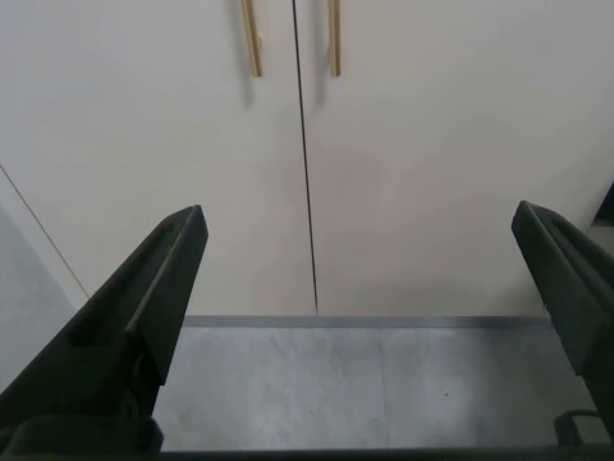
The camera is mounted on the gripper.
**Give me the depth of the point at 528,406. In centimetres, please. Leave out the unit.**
68.9

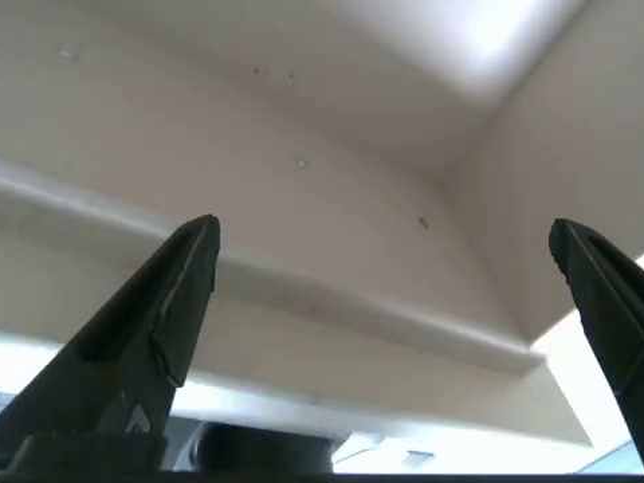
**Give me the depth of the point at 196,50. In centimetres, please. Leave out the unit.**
22.3

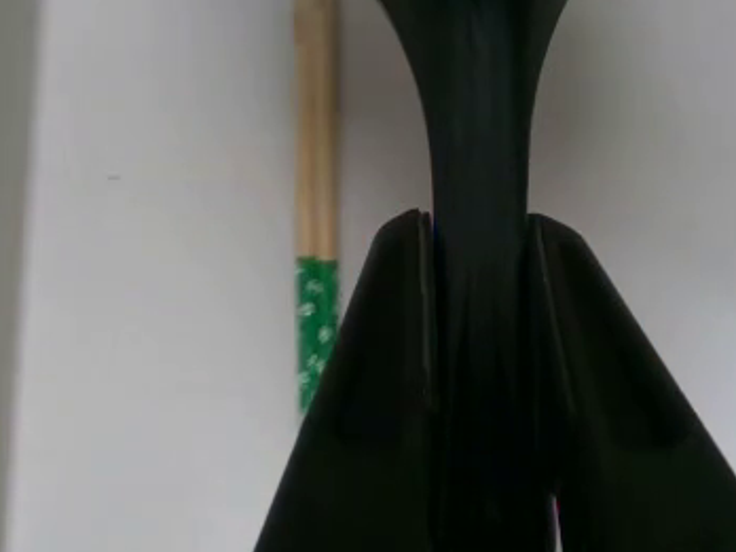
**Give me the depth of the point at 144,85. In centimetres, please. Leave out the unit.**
25.3

